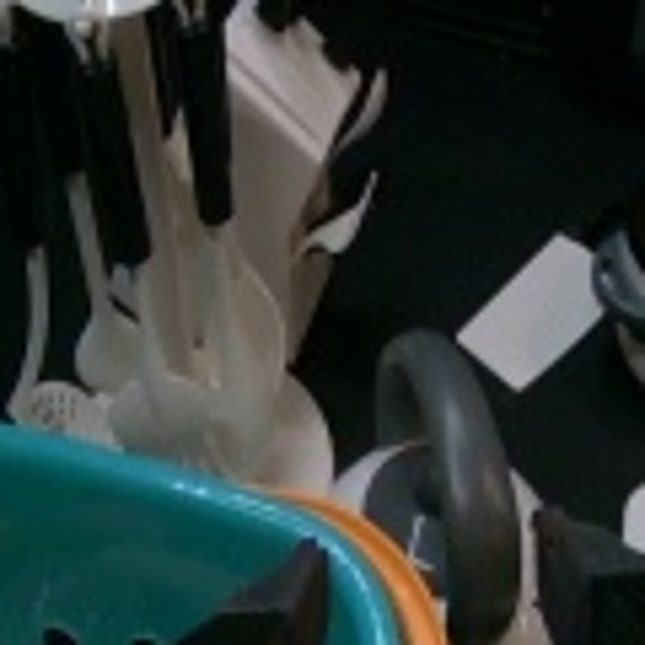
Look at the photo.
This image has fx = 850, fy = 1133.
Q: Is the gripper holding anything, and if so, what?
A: The gripper doesn't appear to be holding anything.
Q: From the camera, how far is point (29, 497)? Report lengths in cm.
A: 24.7 cm.
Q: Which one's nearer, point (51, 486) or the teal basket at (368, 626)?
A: The teal basket at (368, 626).
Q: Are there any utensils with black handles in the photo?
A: Yes, there are several utensils with black handles.
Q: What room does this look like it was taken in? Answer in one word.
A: Kitchen
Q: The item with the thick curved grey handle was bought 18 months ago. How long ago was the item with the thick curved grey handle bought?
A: It was bought 18 months ago.
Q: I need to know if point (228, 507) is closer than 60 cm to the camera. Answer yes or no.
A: Yes.
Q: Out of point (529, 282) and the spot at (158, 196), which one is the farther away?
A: Point (529, 282).
